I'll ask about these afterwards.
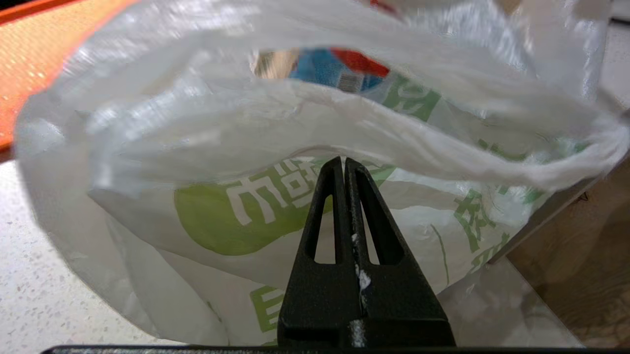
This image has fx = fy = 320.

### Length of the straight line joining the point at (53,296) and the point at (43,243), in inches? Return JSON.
{"value_in": 2.5}

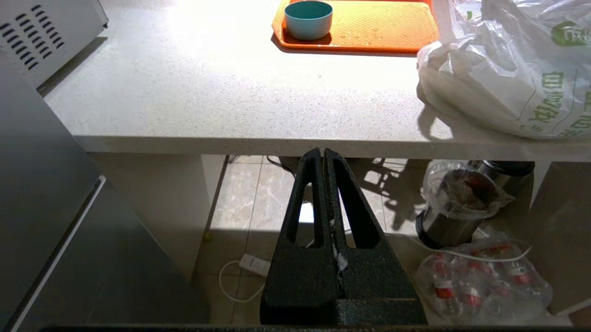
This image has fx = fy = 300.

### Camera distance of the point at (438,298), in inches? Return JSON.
{"value_in": 42.0}

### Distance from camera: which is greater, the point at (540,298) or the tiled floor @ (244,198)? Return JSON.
{"value": "tiled floor @ (244,198)"}

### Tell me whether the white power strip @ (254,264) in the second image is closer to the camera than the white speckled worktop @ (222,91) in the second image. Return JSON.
{"value": false}

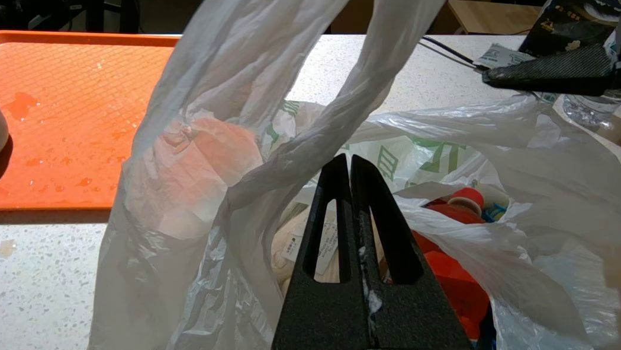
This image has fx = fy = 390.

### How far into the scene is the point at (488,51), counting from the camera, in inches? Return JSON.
{"value_in": 25.0}

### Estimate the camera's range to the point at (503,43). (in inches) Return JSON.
{"value_in": 26.2}

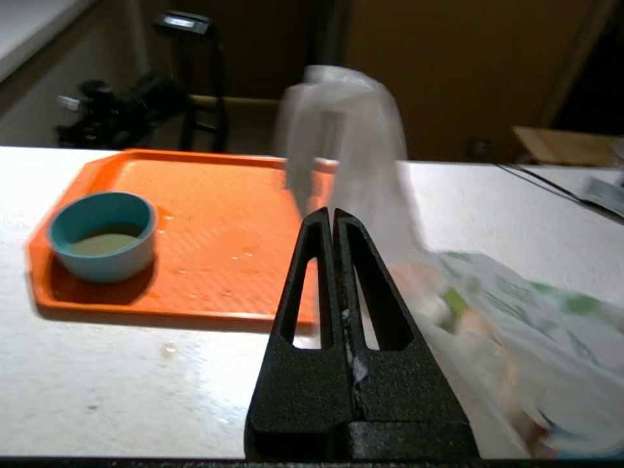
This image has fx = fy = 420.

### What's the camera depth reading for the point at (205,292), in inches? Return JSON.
{"value_in": 18.1}

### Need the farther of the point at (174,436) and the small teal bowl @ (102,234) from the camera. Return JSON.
{"value": "small teal bowl @ (102,234)"}

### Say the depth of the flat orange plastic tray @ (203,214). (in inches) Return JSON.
{"value_in": 21.9}

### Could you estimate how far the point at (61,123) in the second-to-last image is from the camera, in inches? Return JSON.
{"value_in": 17.8}

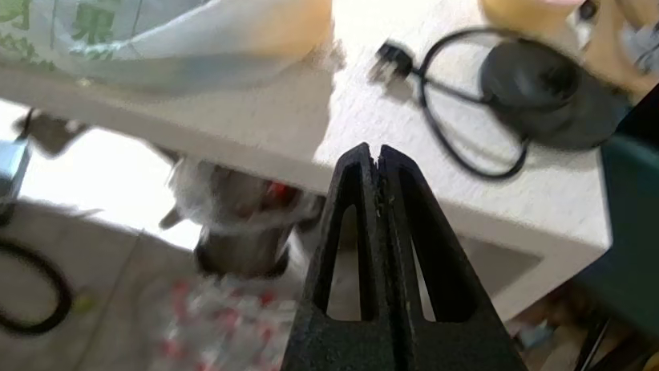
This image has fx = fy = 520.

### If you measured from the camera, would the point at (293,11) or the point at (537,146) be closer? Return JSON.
{"value": "point at (293,11)"}

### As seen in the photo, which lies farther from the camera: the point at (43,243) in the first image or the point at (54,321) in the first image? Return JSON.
{"value": "point at (43,243) in the first image"}

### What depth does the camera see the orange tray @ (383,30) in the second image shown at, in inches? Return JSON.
{"value_in": 28.4}

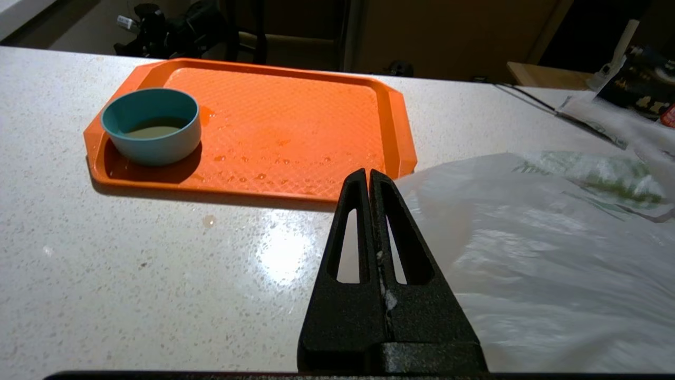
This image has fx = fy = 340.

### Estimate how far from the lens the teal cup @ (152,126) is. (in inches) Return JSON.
{"value_in": 18.6}

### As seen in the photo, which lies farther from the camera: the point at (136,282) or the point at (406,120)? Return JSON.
{"value": "point at (406,120)"}

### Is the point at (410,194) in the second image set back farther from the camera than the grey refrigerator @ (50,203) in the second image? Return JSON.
{"value": true}

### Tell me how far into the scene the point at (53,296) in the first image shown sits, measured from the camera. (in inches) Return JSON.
{"value_in": 11.3}

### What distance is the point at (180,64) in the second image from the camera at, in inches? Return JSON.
{"value_in": 24.5}

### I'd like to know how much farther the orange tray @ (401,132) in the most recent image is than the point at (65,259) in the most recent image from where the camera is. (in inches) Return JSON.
{"value_in": 6.9}

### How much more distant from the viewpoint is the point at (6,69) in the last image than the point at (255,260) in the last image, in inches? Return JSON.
{"value_in": 7.2}

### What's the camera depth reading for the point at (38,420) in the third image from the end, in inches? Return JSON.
{"value_in": 13.5}

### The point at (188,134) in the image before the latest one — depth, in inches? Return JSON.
{"value_in": 16.2}

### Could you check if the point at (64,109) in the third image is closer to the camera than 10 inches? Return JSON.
{"value": false}

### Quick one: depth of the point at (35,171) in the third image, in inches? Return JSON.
{"value_in": 15.9}

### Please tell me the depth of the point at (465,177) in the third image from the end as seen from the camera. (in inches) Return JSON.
{"value_in": 27.8}

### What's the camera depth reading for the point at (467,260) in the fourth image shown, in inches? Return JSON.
{"value_in": 20.8}

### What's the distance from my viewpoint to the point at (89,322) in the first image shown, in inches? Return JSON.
{"value_in": 10.6}

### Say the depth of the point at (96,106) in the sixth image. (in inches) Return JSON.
{"value_in": 19.8}

